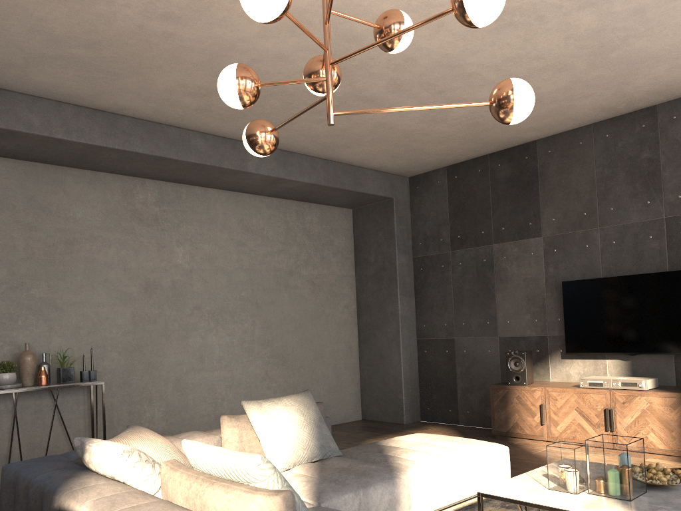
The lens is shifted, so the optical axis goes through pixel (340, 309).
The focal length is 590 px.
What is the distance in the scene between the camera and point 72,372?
5069mm

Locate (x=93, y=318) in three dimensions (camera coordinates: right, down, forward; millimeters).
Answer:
(-2272, 83, 5400)

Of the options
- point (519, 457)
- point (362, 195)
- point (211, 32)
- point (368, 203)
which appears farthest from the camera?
point (368, 203)

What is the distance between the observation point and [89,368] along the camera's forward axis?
5354mm

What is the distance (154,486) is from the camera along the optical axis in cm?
243

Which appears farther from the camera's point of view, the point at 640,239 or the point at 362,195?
the point at 362,195

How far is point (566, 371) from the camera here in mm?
5889

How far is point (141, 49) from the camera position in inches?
151

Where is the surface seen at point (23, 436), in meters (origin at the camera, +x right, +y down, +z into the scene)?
(-2.67, 1.08, 4.96)

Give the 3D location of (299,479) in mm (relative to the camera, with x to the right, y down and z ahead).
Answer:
(-223, 925, 3197)

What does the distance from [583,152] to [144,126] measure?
4.12 metres

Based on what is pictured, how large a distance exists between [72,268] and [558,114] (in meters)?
4.64

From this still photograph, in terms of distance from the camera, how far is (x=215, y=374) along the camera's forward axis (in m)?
6.22

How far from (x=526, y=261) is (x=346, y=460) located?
3602mm

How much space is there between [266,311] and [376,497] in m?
3.86

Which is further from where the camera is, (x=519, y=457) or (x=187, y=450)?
(x=519, y=457)

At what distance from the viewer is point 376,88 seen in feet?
15.2

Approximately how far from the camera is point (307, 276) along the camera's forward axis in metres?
7.15

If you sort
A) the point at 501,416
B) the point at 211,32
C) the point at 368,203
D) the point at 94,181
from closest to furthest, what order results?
the point at 211,32 < the point at 94,181 < the point at 501,416 < the point at 368,203

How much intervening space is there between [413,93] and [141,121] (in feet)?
7.61

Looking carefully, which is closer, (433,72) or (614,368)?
(433,72)

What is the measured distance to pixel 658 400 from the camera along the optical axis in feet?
15.6

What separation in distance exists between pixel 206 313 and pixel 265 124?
3.50m
